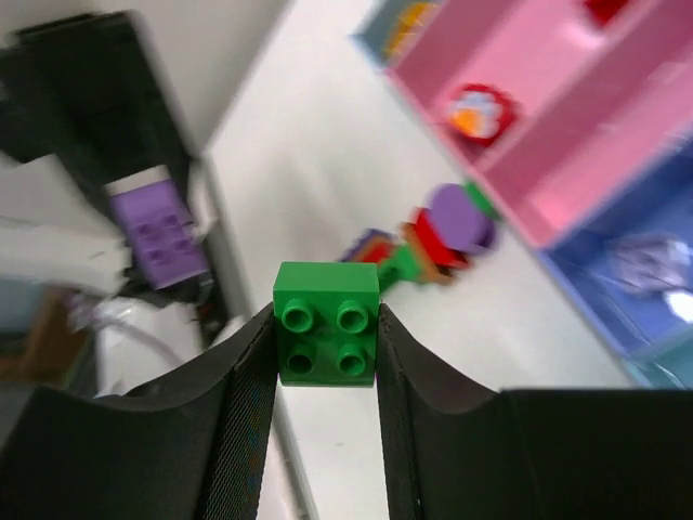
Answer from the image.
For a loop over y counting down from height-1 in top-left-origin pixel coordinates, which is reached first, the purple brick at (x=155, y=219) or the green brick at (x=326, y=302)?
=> The green brick
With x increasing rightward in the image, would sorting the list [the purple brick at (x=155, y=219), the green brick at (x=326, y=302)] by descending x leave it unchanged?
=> No
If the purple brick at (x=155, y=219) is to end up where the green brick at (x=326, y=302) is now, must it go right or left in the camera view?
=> Right
